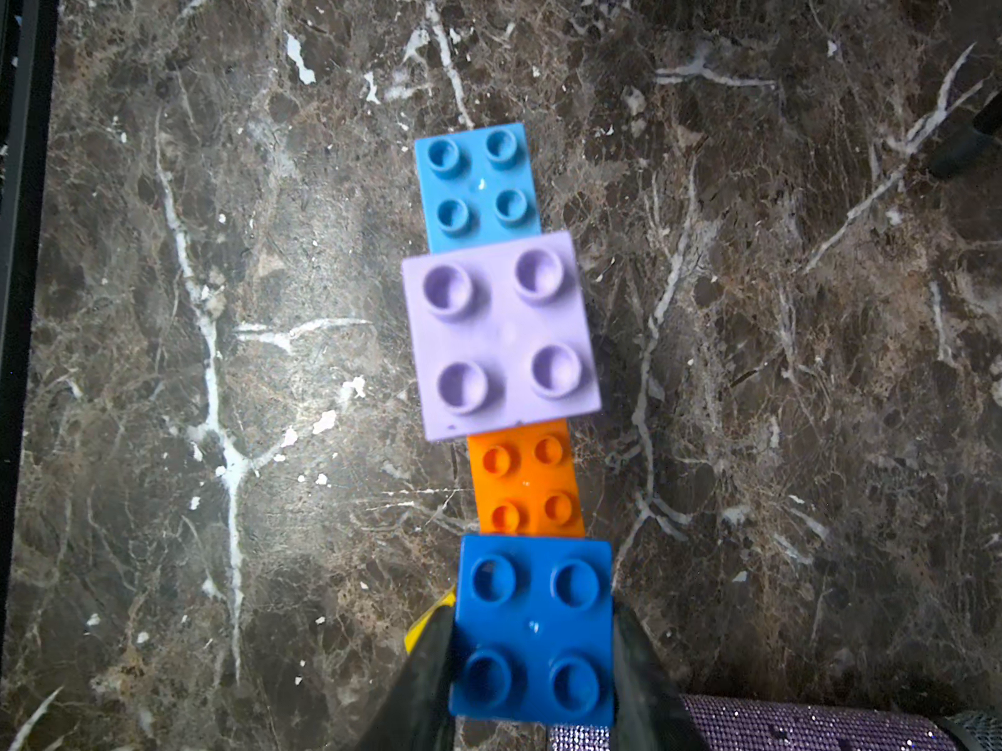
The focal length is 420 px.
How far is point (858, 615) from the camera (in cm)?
22.5
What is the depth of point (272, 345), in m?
0.230
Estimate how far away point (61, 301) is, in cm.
22.9
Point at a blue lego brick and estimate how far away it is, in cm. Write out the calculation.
Pixel: (536, 601)
Edges: (455, 627), (611, 633)
Size in the image = sqrt((611 - 455)**2 + (633 - 627)**2) = 156 px
Physical size ~ 3.0 cm
Distance = focal length * physical size / size in the image = 420 * 3.0 / 156 = 8.1 cm
